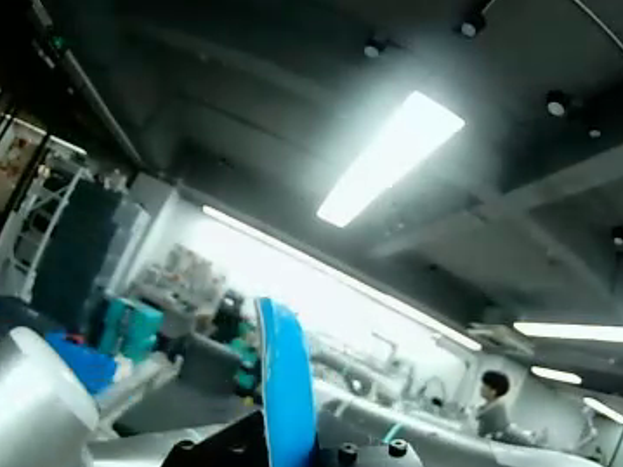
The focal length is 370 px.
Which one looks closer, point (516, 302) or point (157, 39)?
point (157, 39)

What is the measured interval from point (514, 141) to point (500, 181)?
38.4 centimetres

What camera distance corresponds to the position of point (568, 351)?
445.3 cm

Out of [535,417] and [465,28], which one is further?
[535,417]

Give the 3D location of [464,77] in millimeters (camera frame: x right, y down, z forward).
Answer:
(1026, -1077, 2173)

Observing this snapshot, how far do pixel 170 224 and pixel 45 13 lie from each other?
3531mm

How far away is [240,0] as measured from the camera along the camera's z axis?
2.42 meters

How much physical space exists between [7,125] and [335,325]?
208.18 inches

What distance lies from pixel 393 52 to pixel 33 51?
4.48m

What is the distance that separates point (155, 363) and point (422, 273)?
154.55 inches

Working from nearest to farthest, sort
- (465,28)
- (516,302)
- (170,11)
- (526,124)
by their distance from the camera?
(465,28) < (526,124) < (170,11) < (516,302)

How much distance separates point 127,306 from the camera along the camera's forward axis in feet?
6.03

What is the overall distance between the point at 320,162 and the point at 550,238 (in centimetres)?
250.8

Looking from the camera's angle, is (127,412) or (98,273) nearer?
(127,412)

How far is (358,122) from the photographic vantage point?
10.253 ft

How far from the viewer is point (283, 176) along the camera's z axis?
4.64 meters

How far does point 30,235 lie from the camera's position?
3.55 meters

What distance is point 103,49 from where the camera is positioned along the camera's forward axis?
339.7 cm

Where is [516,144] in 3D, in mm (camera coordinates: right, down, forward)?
(1521, -701, 2388)

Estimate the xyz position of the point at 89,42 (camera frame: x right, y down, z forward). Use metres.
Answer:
(-2.528, -2.360, 3.320)

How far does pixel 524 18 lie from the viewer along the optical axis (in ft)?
5.04

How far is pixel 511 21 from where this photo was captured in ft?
5.30

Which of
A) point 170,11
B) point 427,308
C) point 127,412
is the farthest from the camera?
point 427,308
